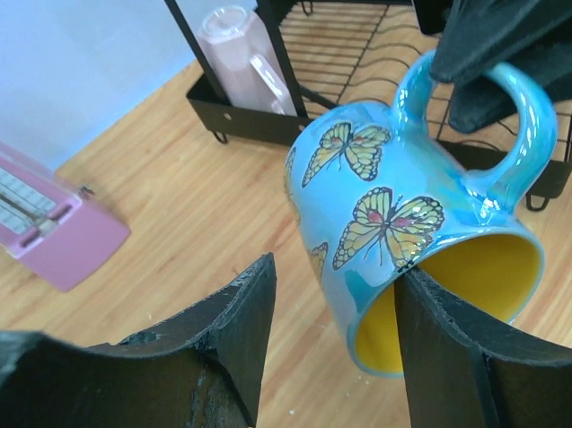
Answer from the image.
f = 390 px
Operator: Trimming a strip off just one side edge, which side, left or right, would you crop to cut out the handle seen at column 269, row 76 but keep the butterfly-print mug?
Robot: left
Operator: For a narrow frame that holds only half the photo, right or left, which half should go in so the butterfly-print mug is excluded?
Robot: left
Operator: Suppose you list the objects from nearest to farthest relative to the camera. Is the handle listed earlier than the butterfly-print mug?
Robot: no
